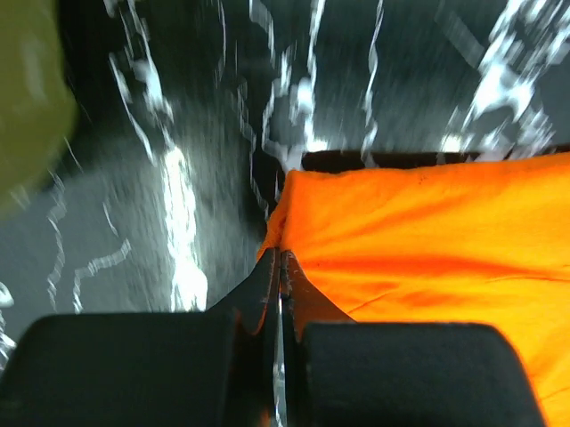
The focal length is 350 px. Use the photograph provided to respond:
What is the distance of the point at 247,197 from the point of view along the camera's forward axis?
0.547 feet

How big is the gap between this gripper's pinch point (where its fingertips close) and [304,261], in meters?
0.02

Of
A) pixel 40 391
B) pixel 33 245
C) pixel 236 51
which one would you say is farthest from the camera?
pixel 33 245

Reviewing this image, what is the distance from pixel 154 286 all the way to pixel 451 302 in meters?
0.15

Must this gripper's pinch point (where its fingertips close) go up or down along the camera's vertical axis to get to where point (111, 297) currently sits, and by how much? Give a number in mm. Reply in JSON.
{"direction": "down", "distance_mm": 23}

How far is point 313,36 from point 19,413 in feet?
0.50

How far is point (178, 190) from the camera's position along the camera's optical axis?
16.3 cm

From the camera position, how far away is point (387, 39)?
0.488ft

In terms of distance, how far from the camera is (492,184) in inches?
6.47

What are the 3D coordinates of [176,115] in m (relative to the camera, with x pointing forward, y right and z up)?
(0.152, -0.048, 0.045)

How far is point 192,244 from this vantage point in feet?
0.56

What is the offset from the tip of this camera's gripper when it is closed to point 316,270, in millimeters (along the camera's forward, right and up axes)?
(20, 17, -7)

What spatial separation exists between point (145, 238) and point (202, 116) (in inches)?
2.58

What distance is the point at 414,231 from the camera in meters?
0.17

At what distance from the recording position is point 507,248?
175 mm

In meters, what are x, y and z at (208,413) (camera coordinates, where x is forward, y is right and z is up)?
(0.030, -0.007, -0.017)

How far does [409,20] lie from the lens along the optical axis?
14.7 centimetres

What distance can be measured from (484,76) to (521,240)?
83 mm

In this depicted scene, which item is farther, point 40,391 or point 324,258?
point 324,258

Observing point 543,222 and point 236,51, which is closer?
point 236,51

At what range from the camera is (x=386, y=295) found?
0.581ft

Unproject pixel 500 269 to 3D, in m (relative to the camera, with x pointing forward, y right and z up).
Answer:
(0.178, 0.111, -0.027)

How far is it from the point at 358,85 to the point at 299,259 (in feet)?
0.28

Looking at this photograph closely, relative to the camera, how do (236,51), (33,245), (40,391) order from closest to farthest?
(40,391)
(236,51)
(33,245)

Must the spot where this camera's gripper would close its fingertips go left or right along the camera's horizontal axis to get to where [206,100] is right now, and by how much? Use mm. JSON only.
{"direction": "left", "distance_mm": 33}

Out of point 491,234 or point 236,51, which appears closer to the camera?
point 236,51

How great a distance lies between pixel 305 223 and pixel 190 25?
0.319 feet
